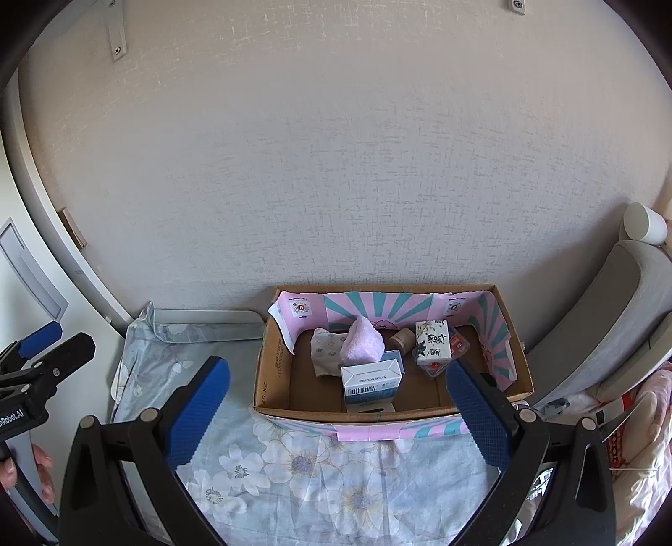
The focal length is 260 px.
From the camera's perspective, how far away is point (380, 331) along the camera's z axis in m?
0.365

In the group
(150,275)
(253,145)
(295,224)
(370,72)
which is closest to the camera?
(370,72)

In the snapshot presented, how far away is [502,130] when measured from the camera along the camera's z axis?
167mm

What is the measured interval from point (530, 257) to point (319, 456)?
1.212 ft

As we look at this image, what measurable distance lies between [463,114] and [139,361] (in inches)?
21.98

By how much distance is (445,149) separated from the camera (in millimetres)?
192

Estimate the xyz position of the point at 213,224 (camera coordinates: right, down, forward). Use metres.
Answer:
(-0.138, -0.068, 0.258)

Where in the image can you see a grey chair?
(609,315)

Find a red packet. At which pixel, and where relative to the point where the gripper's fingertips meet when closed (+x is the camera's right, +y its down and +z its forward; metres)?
(460, 345), offset (0.166, 0.044, 0.187)

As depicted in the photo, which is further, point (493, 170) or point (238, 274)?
point (238, 274)

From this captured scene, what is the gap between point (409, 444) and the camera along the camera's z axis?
25.9 centimetres

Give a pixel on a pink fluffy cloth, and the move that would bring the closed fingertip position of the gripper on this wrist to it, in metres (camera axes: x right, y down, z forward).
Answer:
(361, 342), offset (0.026, 0.028, 0.157)

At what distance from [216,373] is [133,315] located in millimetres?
463

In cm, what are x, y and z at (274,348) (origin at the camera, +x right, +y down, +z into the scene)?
(-7.3, 7.3, 28.8)

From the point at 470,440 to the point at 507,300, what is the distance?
21.9 cm

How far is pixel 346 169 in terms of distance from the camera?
21.4 cm

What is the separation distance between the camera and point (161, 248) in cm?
28.0

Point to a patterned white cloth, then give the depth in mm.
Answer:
[326,349], 313 mm

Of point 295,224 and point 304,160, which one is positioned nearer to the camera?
point 304,160

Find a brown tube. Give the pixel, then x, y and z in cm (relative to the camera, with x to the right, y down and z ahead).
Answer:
[401,338], at (8.5, 6.9, 32.8)

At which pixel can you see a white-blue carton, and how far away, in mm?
(370,382), 242 mm

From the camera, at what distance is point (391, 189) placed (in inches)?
8.94

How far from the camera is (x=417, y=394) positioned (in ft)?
0.991
